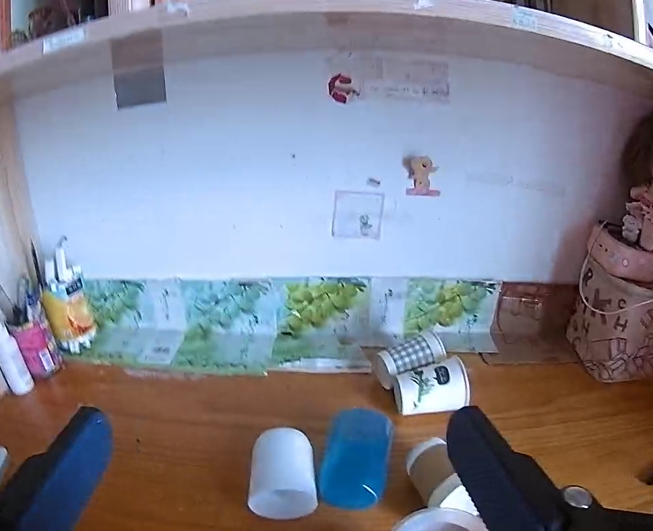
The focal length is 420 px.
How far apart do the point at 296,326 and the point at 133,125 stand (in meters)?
0.404

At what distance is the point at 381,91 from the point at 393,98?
0.018 m

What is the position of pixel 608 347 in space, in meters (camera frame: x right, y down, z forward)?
(0.442, 0.115, 0.529)

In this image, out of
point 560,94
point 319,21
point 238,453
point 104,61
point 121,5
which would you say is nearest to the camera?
point 121,5

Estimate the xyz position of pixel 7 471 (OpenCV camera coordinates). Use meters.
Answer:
(-0.388, 0.253, 0.354)

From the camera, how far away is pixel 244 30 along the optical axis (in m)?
0.295

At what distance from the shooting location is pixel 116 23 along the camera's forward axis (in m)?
0.226

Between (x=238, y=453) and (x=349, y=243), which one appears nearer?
(x=238, y=453)

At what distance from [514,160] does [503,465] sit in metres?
0.567

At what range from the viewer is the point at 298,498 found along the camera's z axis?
1.151 feet

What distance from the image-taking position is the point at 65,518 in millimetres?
66

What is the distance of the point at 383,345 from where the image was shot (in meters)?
0.648

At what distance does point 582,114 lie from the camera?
517mm

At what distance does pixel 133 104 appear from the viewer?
521 millimetres

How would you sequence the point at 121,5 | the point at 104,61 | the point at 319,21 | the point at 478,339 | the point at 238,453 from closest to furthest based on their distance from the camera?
the point at 121,5
the point at 319,21
the point at 104,61
the point at 238,453
the point at 478,339

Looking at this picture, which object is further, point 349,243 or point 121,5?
point 349,243

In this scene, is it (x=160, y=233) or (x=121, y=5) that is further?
(x=160, y=233)

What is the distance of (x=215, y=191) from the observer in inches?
22.84

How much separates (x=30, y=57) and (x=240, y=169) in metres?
0.354

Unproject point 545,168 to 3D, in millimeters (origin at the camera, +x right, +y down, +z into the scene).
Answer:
(334, -148, 556)

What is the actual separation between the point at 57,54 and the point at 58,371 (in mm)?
511

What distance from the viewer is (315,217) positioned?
597 mm

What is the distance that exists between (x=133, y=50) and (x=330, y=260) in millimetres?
403
